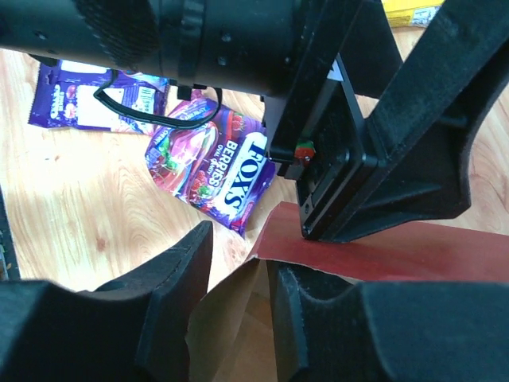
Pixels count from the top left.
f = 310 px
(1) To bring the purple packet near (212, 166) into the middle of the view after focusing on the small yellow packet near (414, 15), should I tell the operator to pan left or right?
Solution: Left
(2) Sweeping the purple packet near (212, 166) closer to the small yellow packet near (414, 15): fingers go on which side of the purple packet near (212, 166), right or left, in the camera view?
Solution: Left
